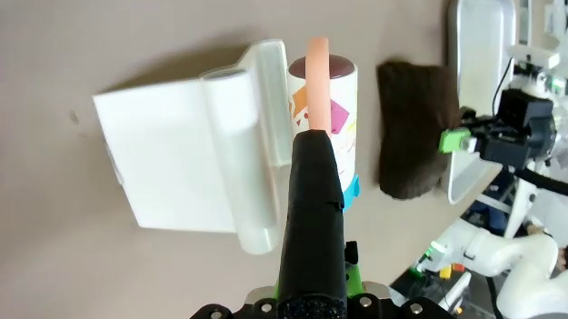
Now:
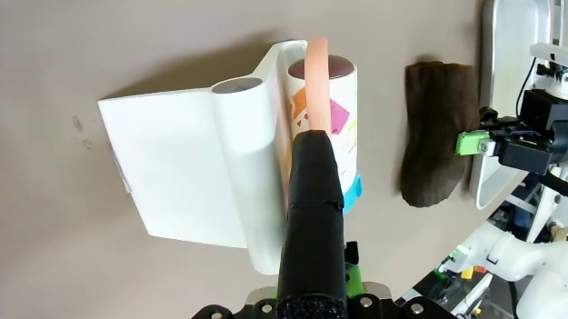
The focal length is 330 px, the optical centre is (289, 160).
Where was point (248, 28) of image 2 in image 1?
[230, 30]
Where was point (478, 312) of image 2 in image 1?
[459, 311]
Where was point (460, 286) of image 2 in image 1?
[439, 286]
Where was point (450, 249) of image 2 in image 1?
[426, 247]
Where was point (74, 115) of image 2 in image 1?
[70, 109]
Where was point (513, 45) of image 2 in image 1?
[479, 46]
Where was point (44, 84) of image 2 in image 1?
[43, 79]
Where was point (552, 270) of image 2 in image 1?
[530, 262]
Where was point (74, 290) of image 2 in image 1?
[65, 285]
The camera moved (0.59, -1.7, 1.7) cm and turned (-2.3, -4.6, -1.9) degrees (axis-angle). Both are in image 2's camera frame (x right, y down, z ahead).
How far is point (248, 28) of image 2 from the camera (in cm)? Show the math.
In image 1: (230, 30)
Lens distortion: too large to triangulate
Estimated depth ≈ 21.1 cm
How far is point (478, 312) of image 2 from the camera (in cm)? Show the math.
In image 1: (459, 311)
Lens distortion: too large to triangulate
Estimated depth ≈ 113.4 cm
